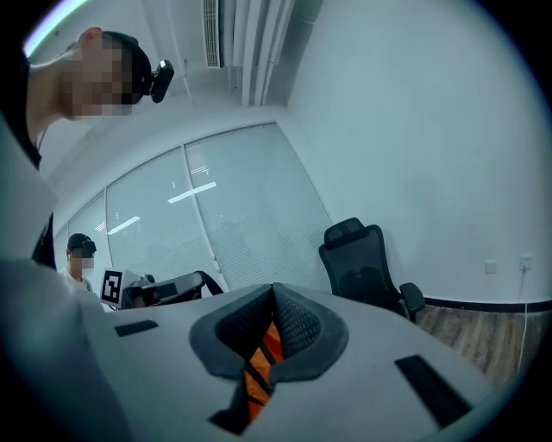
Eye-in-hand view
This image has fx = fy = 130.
| point 197,142 camera distance | 1159 mm |
| farther one between point 208,130 and point 349,263 | point 208,130 |
| depth reading for point 218,227 | 1013 mm |
| greater camera distance (point 294,152, point 326,129) | point 294,152 |
| depth of point 208,189 | 1068 mm |
